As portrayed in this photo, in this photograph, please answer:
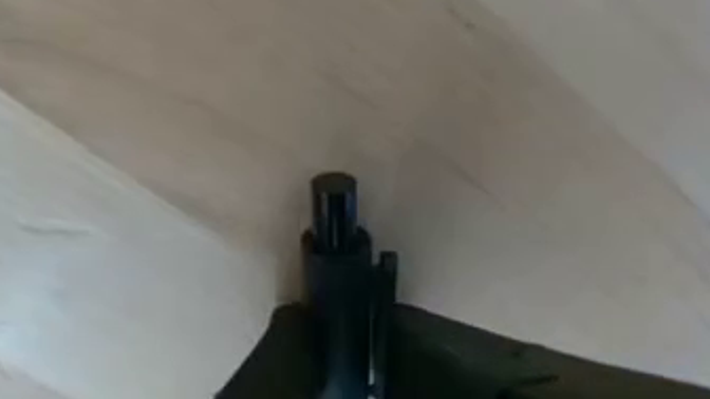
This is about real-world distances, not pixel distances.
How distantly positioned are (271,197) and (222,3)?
0.091 feet

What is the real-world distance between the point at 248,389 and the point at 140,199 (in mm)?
37

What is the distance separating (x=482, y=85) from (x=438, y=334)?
3.3 cm

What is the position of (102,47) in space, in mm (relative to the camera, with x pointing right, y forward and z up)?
(-32, 85, 20)

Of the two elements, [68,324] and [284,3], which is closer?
[284,3]

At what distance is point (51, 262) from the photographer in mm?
101

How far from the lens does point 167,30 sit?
0.084m

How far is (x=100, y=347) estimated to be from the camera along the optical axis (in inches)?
4.32

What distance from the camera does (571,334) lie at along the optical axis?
0.351 feet

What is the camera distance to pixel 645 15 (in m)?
0.083

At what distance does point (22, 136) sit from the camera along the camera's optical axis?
9.1 centimetres

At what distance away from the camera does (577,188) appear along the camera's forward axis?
0.094 m

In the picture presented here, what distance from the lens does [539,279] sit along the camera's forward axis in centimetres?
10.2

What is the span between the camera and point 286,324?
9.5 cm

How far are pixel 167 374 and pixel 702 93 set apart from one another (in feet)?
0.293

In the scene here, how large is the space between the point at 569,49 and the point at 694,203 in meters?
0.029

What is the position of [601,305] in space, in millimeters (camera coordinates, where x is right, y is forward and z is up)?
(36, 104, -16)

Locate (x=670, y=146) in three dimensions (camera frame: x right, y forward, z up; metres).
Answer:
(0.040, 0.091, 0.007)
